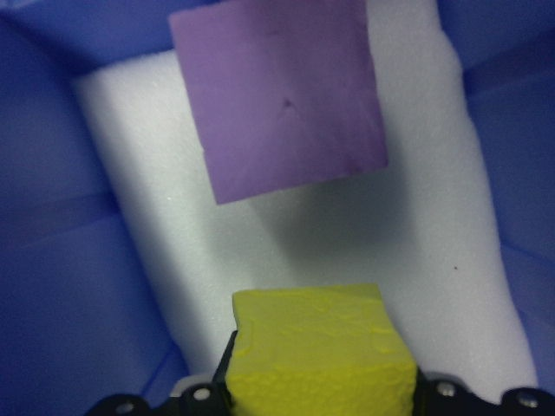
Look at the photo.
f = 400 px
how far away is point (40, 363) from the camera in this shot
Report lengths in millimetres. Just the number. 128
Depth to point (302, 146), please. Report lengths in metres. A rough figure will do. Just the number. 0.13
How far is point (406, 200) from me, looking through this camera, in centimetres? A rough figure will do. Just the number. 19
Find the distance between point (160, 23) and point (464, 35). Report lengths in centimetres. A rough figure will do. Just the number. 13
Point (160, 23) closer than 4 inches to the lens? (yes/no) No
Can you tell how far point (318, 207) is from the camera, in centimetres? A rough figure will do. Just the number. 19
